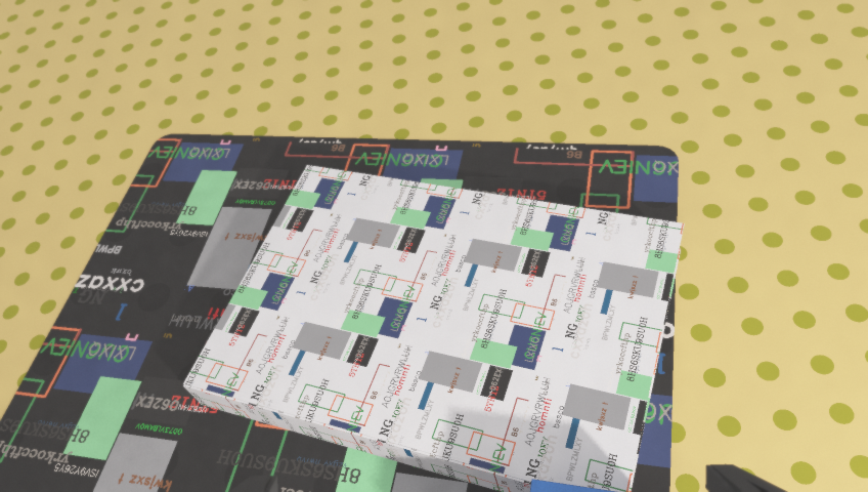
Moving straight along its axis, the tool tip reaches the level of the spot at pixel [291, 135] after 41.8 cm.
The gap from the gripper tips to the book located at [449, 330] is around 25.9 cm.
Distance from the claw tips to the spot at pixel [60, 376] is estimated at 39.3 cm.
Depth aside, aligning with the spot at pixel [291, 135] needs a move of 11.0 cm to the left and 8.1 cm up.
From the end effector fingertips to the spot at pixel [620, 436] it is 22.7 cm.
